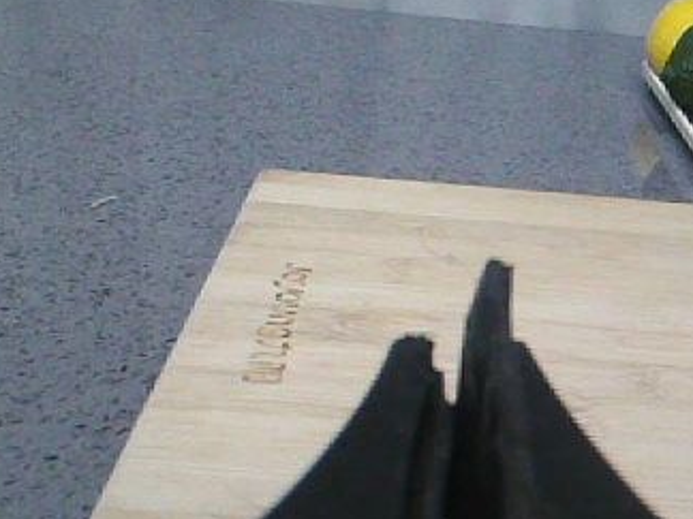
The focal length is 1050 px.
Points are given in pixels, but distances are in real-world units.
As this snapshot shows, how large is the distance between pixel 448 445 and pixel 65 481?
171mm

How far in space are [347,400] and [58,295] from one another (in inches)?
4.83

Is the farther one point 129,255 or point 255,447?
point 129,255

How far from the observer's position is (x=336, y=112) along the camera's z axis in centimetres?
54.1

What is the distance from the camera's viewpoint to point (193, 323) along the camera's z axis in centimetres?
30.2

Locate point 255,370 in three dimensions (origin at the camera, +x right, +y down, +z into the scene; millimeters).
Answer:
(-23, 29, 282)

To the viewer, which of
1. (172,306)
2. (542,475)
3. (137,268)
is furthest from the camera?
(137,268)

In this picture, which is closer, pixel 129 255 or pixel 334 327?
pixel 334 327

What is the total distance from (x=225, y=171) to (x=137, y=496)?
0.784 ft

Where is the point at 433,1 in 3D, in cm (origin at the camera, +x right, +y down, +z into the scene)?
(6.3, -19.2, 76.4)

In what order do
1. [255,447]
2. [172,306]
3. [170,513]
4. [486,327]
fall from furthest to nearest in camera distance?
1. [172,306]
2. [255,447]
3. [170,513]
4. [486,327]

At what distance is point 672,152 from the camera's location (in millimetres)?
511

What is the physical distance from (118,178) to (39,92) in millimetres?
124

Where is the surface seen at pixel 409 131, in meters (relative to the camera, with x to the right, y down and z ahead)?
(0.031, -0.064, 0.519)

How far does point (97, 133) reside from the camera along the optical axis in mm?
489

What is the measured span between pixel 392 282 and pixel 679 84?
0.27 meters

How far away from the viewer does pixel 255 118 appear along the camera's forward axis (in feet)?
1.72

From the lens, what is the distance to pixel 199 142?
48.8 cm

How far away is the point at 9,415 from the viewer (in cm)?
28.9

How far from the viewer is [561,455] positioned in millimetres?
91

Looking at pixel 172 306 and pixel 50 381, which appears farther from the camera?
pixel 172 306

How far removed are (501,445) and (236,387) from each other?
18.4 cm

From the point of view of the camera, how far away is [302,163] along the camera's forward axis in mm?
469
